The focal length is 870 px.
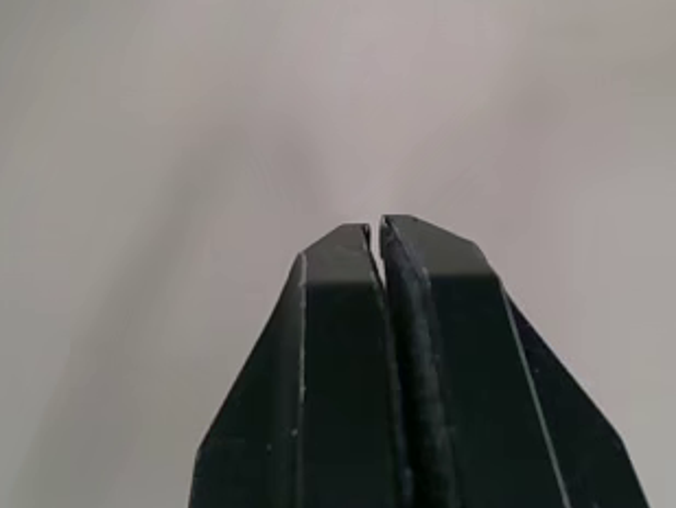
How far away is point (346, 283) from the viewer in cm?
7.6

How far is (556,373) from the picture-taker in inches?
2.72

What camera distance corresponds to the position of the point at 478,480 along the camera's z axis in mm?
60

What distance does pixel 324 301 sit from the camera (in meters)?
0.074

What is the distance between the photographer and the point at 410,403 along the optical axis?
0.069m

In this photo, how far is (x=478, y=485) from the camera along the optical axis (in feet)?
0.197
